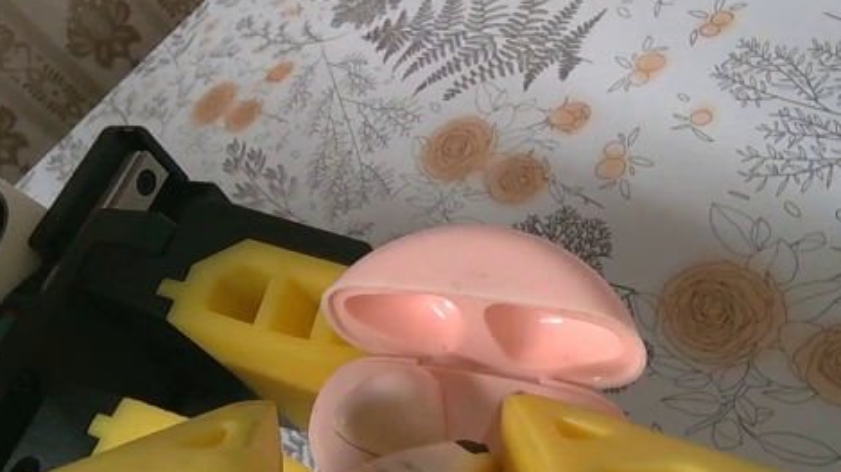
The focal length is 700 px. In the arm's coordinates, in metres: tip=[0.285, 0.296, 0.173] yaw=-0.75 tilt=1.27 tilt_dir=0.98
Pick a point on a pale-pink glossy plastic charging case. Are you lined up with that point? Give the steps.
Pale-pink glossy plastic charging case: pixel (486, 307)
Where the gripper would land if it went straight down: (408, 446)
Offset right in the image ≈ 0.015 m
Offset up in the image ≈ 0.014 m
Image right, in the arm's axes = (cos(yaw), sin(yaw)) = (cos(-0.75), sin(-0.75)) = (0.732, -0.682)
Image up, in the arm's axes = (-sin(yaw), cos(yaw)) = (0.682, 0.732)
Move = offset right × image right + offset up × image up = 0.015 × (0.732, -0.682) + 0.014 × (0.682, 0.732) = (0.021, 0.000) m
New position = tip + move = (0.285, 0.296) + (0.021, 0.000) = (0.306, 0.296) m
Length of the move = √(0.021² + 0.000²) = 0.021 m
Lined up (within 0.02 m)? 0.021 ≥ 0.02, so no
